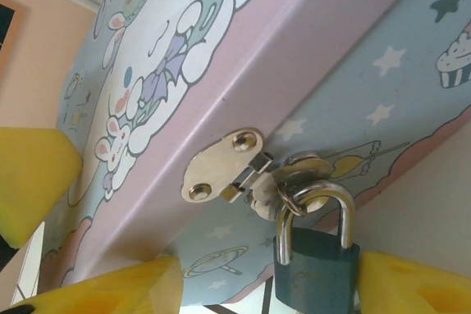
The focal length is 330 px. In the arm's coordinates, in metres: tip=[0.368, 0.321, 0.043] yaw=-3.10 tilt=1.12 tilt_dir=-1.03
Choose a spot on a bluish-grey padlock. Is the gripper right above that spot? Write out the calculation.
Bluish-grey padlock: at (316, 266)
Going straight down, the gripper lands at: (274, 270)
Error right in the image ~ 0.015 m
Error up in the image ~ 0.000 m
Image right, in the arm's axes = (cos(yaw), sin(yaw)) = (cos(-3.10), sin(-3.10)) = (-0.999, -0.042)
Image up, in the arm's axes = (-sin(yaw), cos(yaw)) = (0.042, -0.999)
Move = error right * image right + error up * image up = 0.015 * (-0.999, -0.042) + 0.000 * (0.042, -0.999) = (-0.015, -0.001) m
Goal = tip + move = (0.368, 0.321) + (-0.015, -0.001) = (0.353, 0.320) m
Length of the move = sqrt((-0.015)**2 + (-0.001)**2) = 0.015 m
Lined up (within 0.02 m)? 0.015 < 0.02, so yes
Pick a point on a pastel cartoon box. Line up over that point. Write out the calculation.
Pastel cartoon box: at (361, 49)
Going straight down, the gripper lands at: (274, 270)
Error right in the image ~ 0.050 m
Error up in the image ~ 0.034 m
Image right, in the arm's axes = (cos(yaw), sin(yaw)) = (cos(-3.10), sin(-3.10)) = (-0.999, -0.042)
Image up, in the arm's axes = (-sin(yaw), cos(yaw)) = (0.042, -0.999)
Move = error right * image right + error up * image up = 0.050 * (-0.999, -0.042) + 0.034 * (0.042, -0.999) = (-0.049, -0.036) m
Goal = tip + move = (0.368, 0.321) + (-0.049, -0.036) = (0.319, 0.285) m
Length of the move = sqrt((-0.049)**2 + (-0.036)**2) = 0.061 m
Lined up to begin with (within 0.02 m)? 0.061 >= 0.02, so no
